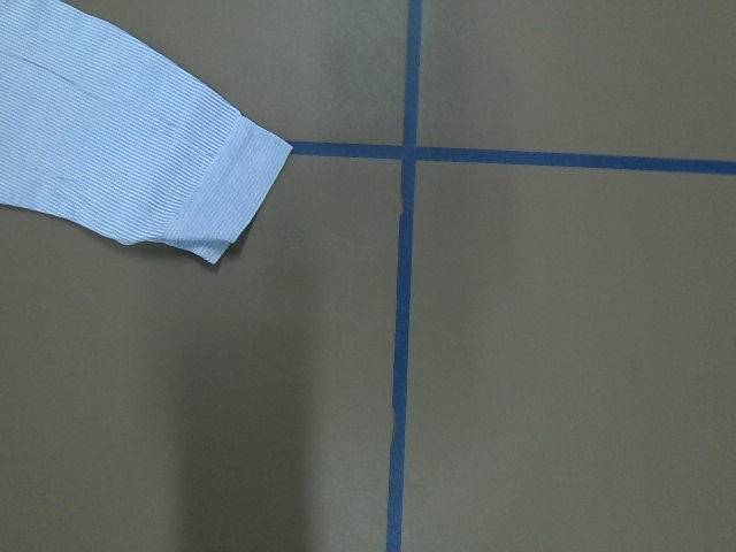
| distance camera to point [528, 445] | 14.5 inches. |
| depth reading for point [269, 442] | 14.4 inches. |
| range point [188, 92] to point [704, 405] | 16.9 inches. |
